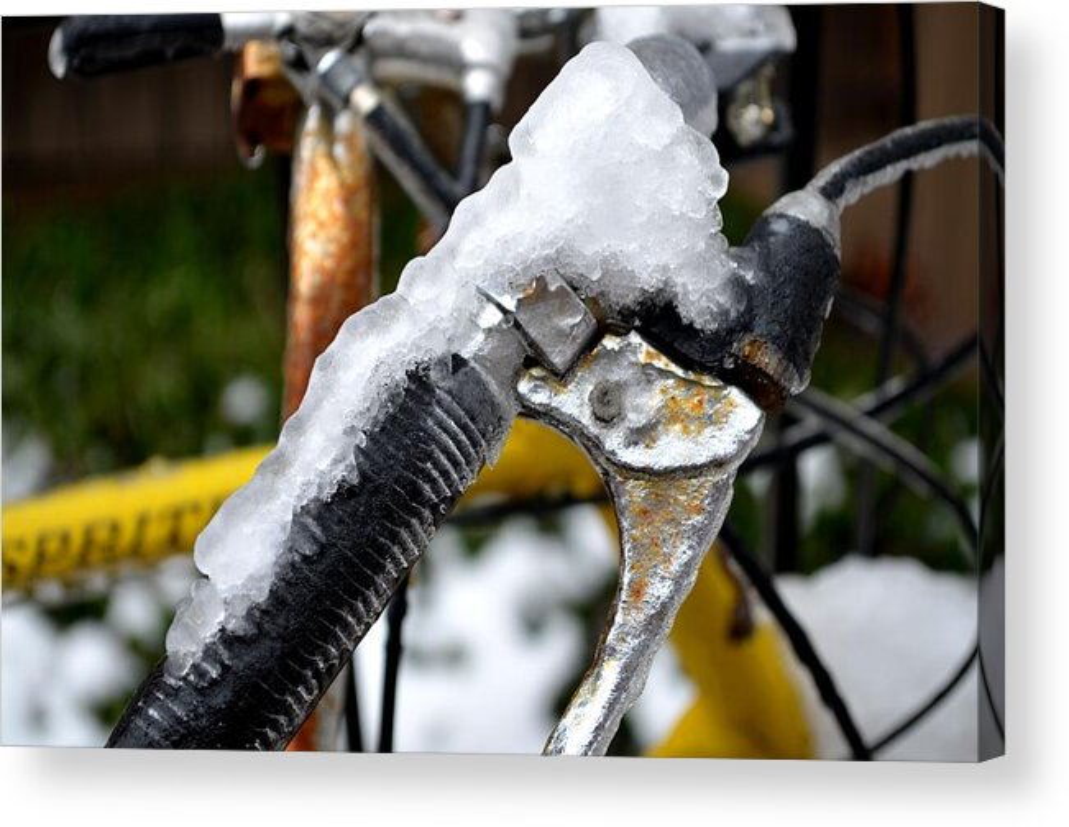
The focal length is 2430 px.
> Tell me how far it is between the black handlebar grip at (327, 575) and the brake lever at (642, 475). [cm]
~6.2 cm
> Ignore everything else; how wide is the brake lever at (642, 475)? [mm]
~41 mm
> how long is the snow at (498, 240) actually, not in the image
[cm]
~13.2 cm
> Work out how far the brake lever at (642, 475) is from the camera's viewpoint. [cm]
~44.5 cm
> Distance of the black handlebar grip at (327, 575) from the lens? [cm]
~42.3 cm
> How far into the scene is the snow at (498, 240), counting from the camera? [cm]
~43.6 cm
